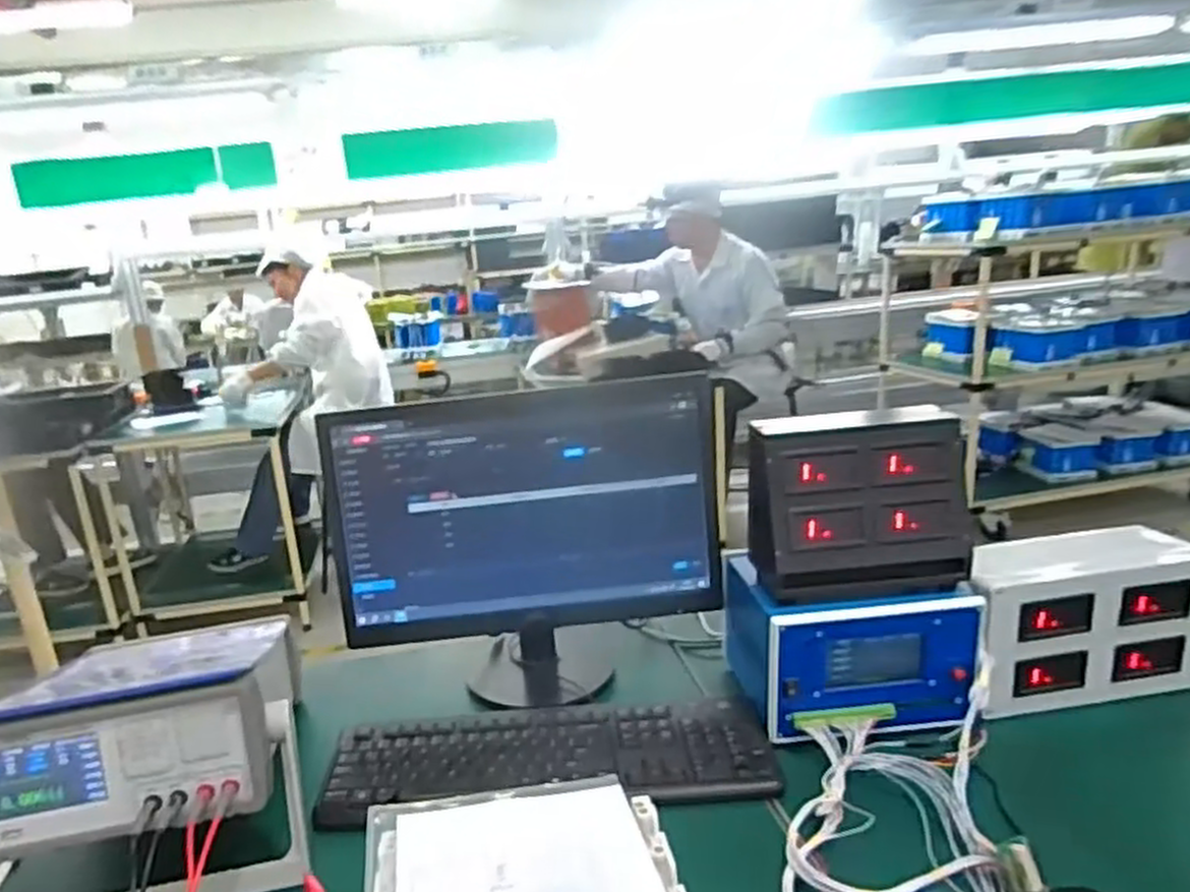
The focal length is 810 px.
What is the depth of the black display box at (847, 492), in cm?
81.7
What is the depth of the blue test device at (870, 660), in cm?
86.8
